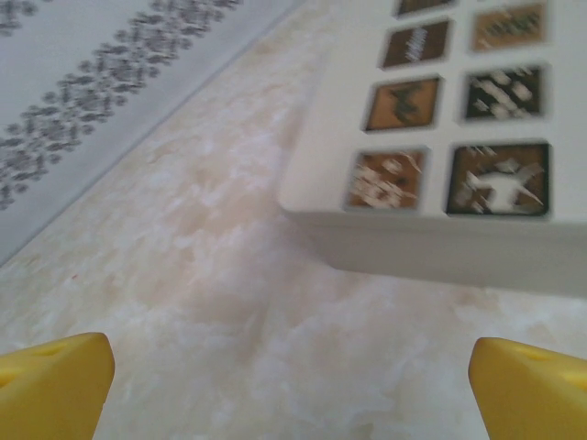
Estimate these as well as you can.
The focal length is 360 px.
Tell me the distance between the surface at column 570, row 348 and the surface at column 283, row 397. approximately 6.4 inches
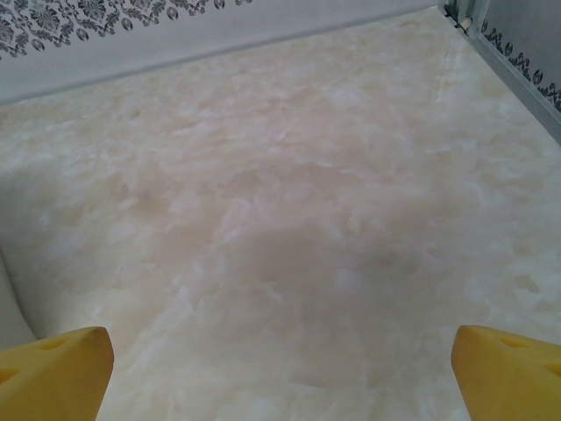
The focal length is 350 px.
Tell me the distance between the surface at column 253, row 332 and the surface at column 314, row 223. approximately 3.6 inches
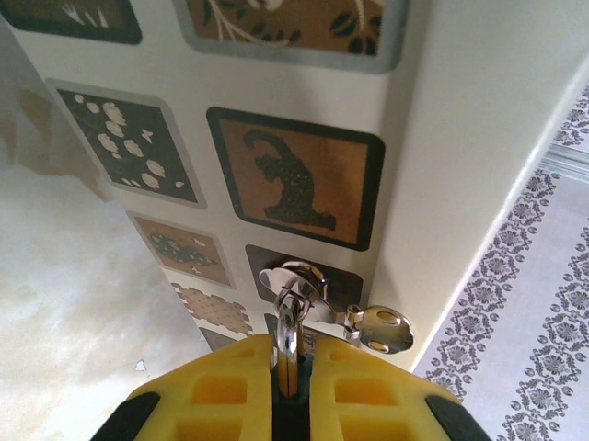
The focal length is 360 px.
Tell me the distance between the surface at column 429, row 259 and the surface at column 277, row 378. approximately 1.5 inches
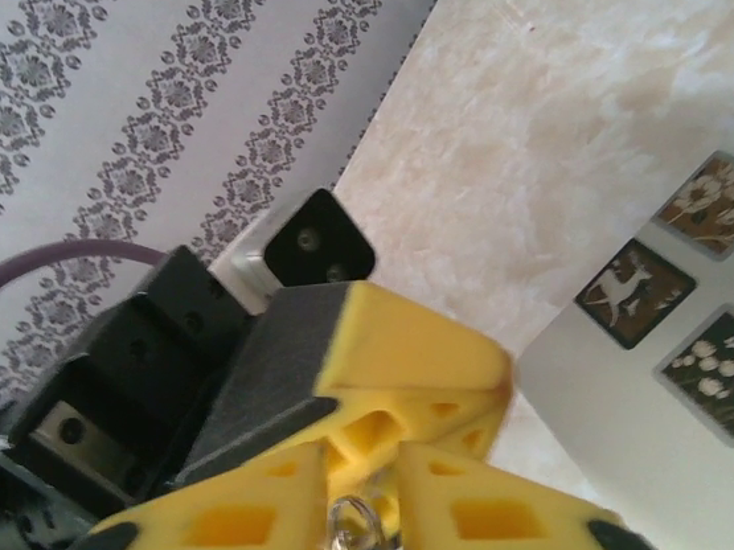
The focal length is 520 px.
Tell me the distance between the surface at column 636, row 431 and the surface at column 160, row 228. approximately 22.9 inches
